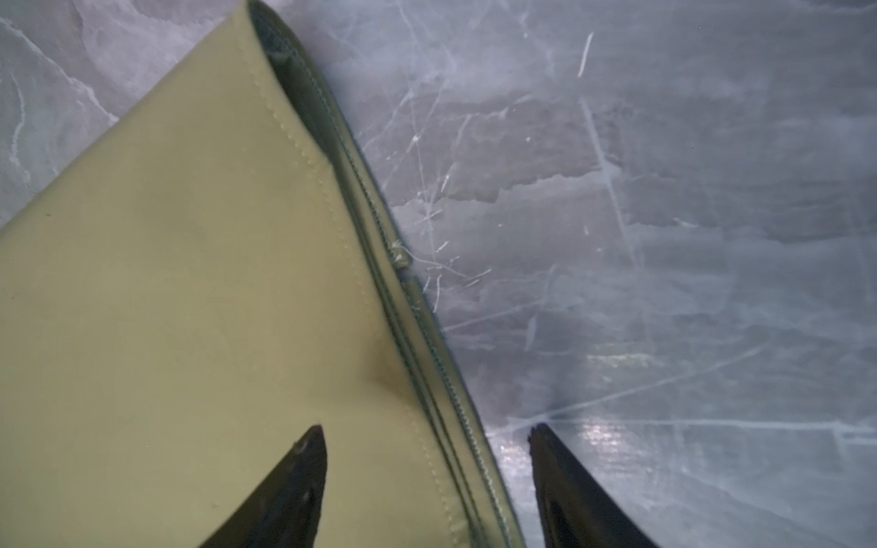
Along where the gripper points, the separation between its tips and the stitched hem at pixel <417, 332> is 0.027 m.
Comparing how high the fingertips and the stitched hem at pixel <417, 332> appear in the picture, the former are lower.
